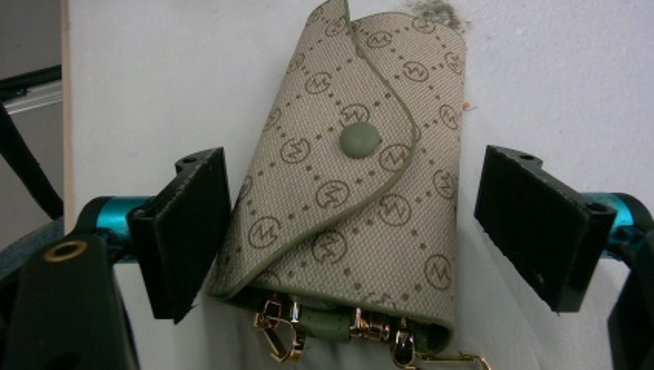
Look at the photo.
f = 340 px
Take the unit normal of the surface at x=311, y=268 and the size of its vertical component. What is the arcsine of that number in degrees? 80°
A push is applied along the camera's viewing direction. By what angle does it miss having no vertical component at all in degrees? 61°
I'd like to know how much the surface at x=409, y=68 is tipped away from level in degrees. 14°
